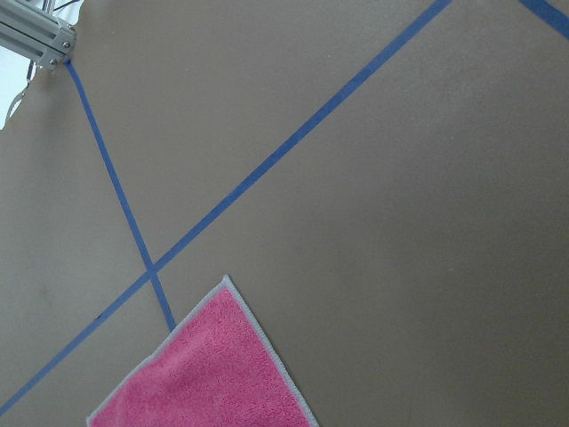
**Question:** The spot at pixel (524,303) further away than the spot at pixel (456,110)?
**Answer:** no

**Question:** So how much further back is the spot at pixel (282,169) than the spot at pixel (461,107), then? (Unit: centimetres)
**Answer:** 7.3 cm

**Question:** Given the spot at pixel (334,124) and the spot at pixel (97,111), return the one closer to the camera.
**Answer:** the spot at pixel (334,124)

**Question:** Depth to the spot at pixel (150,390), please. (Unit: centimetres)
**Answer:** 39.4 cm

**Question:** Please give distance of the spot at pixel (97,111) from the spot at pixel (150,390). (Unit: centimetres)
**Answer:** 34.8 cm

